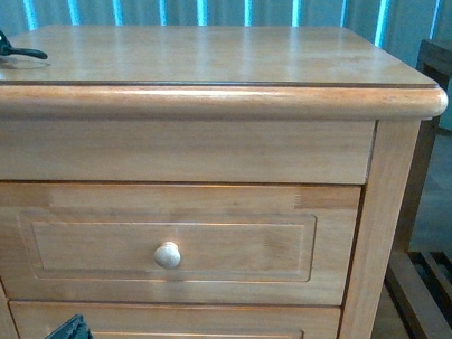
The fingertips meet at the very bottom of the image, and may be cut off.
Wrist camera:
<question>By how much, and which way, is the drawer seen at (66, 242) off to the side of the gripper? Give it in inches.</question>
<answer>Maybe 6.7 inches to the left.</answer>
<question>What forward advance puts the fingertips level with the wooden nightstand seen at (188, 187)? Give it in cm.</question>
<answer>30.4 centimeters along the approach axis.</answer>
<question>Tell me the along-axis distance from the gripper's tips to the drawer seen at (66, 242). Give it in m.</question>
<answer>That'd be 0.304 meters.</answer>
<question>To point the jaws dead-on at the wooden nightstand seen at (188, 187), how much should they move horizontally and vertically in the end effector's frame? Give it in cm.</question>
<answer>Shift 4.4 centimeters to the left and 10.9 centimeters down.</answer>
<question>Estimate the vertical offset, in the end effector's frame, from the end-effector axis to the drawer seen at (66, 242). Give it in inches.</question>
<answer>The TCP, moving up or down in the gripper's own frame to center on the drawer seen at (66, 242), needs to go 6.7 inches down.</answer>
